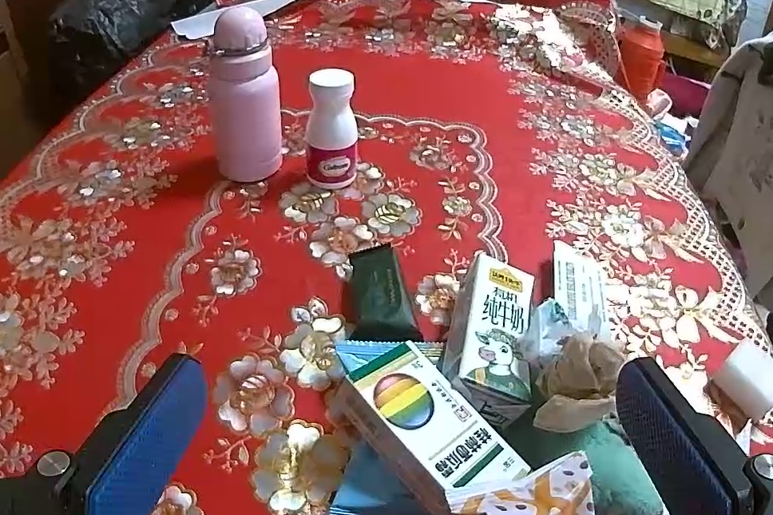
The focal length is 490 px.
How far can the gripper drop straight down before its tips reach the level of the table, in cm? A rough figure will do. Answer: I'd estimate 17 centimeters.
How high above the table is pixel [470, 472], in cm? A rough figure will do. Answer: Its height is 5 centimeters.
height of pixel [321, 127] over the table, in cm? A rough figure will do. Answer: It's 6 centimeters up.
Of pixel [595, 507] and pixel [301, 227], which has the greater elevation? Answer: Pixel [595, 507] is higher.
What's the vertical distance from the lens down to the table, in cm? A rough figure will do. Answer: The camera is at 29 centimeters.
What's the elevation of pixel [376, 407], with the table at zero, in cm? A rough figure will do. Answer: It's 6 centimeters up.
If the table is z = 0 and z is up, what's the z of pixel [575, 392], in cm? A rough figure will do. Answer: It's 7 centimeters up.
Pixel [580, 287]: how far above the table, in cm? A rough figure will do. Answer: It's 2 centimeters up.
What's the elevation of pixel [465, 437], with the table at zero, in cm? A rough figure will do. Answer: Its height is 5 centimeters.
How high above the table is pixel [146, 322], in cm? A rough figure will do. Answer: Its height is 0 centimeters.
